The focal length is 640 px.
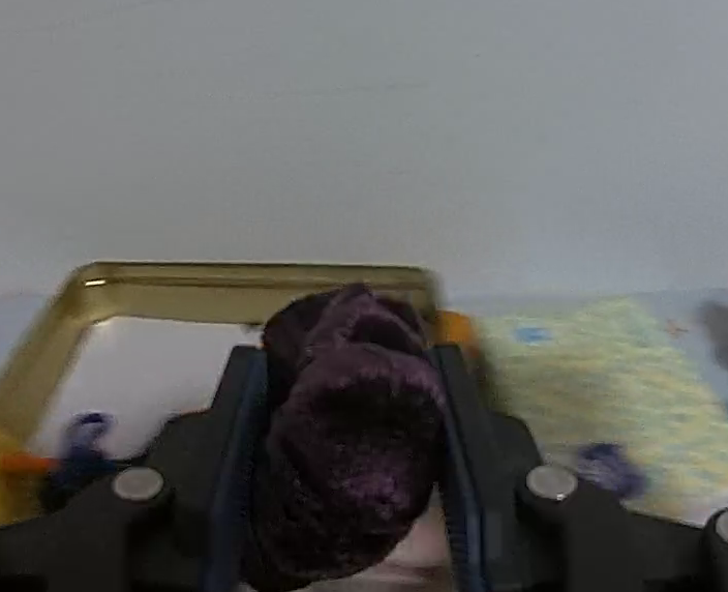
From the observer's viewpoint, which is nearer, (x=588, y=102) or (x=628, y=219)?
(x=588, y=102)

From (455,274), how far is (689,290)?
168mm

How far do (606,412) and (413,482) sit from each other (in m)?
0.161

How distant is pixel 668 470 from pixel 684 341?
0.171m

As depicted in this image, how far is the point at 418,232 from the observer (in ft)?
1.198

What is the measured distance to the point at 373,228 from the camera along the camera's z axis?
0.363m

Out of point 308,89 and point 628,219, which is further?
point 628,219

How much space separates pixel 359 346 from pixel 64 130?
28.7cm

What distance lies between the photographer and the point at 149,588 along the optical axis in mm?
70

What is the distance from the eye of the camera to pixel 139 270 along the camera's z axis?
33.0 centimetres

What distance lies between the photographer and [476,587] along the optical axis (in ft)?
0.238

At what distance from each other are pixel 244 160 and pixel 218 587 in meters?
0.287

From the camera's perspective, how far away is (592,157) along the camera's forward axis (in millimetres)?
342

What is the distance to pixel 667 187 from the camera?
35.5 centimetres

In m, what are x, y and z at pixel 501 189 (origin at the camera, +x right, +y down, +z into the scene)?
(0.078, -0.059, 0.351)

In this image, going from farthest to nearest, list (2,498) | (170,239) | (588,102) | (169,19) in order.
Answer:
(170,239) → (588,102) → (169,19) → (2,498)

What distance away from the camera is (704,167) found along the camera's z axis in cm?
34.8

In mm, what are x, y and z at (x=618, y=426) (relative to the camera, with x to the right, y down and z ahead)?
(95, 52, 224)

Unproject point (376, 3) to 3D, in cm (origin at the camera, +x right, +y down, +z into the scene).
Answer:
(0.7, -14.3, 28.9)

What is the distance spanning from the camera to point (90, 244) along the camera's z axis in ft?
1.186

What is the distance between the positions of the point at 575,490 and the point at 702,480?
15.9 cm

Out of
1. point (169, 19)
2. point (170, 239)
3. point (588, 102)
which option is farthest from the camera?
point (170, 239)

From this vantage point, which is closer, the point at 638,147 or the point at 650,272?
the point at 638,147
